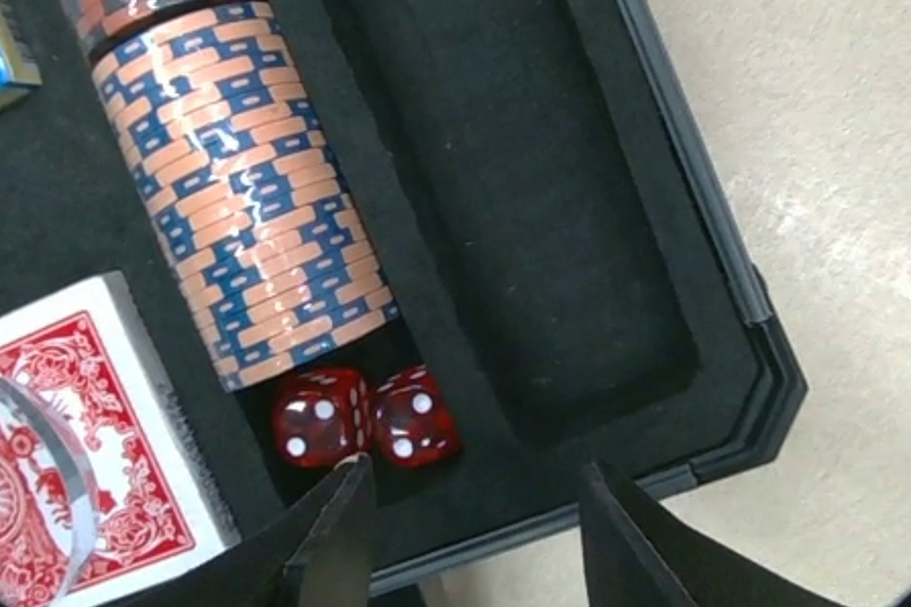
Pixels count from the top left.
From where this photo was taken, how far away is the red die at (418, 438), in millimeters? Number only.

187

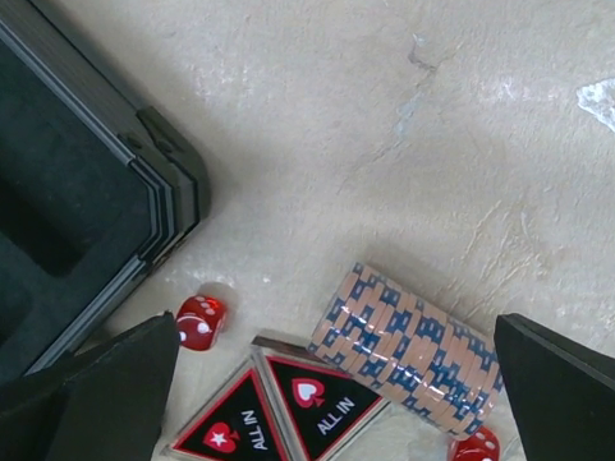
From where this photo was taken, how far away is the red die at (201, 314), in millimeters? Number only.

234

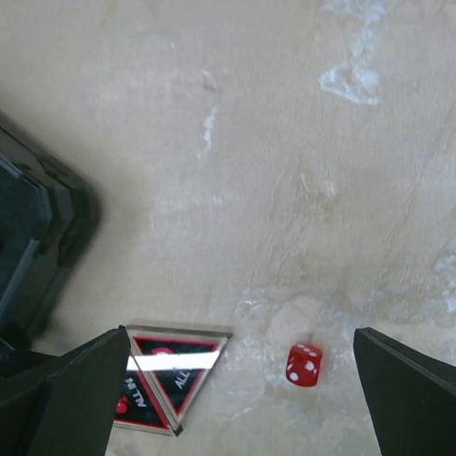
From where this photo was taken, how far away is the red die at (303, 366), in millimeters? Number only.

217

